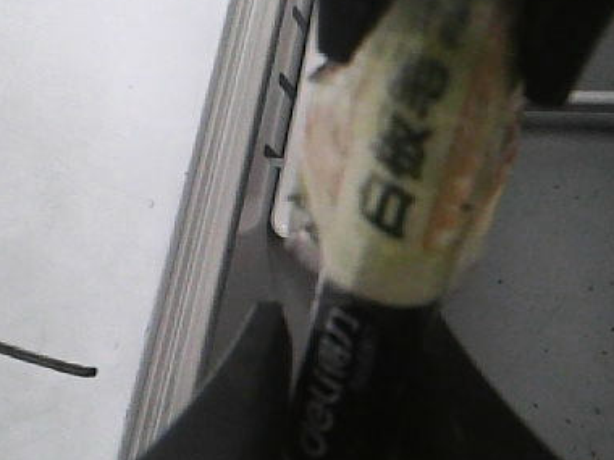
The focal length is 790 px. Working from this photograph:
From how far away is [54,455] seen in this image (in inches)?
8.98

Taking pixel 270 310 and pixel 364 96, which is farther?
pixel 270 310

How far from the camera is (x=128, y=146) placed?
0.247 m

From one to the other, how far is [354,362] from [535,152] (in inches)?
40.99

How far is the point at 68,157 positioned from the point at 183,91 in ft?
0.142

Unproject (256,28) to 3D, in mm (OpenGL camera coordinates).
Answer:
(-18, 70, -272)

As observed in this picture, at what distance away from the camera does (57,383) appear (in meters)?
0.230

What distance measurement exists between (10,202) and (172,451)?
6.57 inches

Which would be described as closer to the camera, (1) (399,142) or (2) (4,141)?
(1) (399,142)

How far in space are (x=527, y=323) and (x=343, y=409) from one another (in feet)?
3.189

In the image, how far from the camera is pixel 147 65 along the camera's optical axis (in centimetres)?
25.3

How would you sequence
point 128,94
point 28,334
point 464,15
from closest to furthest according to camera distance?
point 464,15, point 28,334, point 128,94

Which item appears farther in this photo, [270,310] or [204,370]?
[204,370]

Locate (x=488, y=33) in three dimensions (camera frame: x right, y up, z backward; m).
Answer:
(0.018, 0.019, -0.076)

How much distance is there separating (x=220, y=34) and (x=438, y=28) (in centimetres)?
20.1

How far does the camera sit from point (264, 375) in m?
0.093

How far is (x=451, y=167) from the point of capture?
0.083 m

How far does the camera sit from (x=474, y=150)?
0.083 metres

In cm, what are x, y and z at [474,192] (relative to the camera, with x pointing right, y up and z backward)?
(1.8, 0.4, -8.6)

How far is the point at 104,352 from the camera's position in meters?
0.237

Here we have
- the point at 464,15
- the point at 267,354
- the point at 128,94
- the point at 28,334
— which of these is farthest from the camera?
the point at 128,94

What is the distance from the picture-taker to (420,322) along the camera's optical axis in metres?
0.094

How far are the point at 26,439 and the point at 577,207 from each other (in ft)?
3.042
